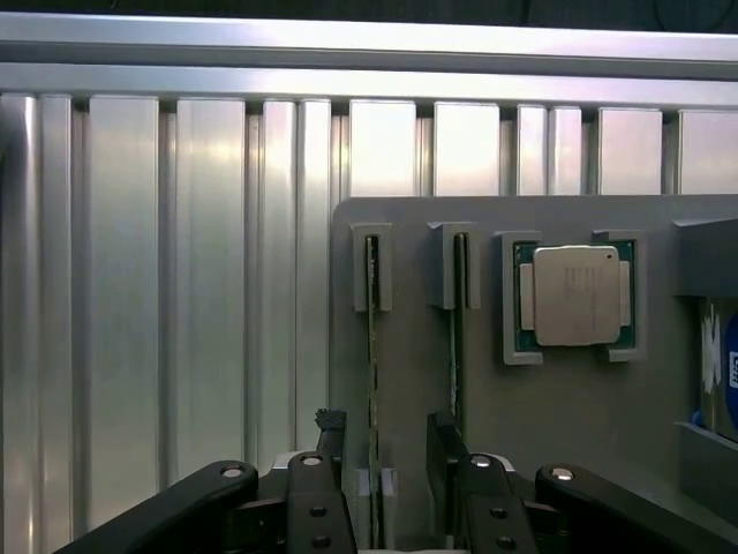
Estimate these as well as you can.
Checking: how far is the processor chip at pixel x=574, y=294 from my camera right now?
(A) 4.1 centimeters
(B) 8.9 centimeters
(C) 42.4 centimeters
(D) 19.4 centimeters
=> D
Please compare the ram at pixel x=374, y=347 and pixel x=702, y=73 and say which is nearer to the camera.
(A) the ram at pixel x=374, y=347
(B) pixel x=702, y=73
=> A
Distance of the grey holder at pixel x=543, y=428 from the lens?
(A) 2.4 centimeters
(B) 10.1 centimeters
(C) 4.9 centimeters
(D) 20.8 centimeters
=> D
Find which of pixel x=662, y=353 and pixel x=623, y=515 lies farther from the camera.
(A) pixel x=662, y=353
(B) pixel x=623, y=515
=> A
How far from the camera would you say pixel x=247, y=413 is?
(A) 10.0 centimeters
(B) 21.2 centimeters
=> B
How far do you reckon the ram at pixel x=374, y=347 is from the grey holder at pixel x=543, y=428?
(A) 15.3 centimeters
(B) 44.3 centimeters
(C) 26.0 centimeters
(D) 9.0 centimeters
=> D
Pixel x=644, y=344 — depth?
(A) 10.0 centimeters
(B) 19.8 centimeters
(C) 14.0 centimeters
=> B
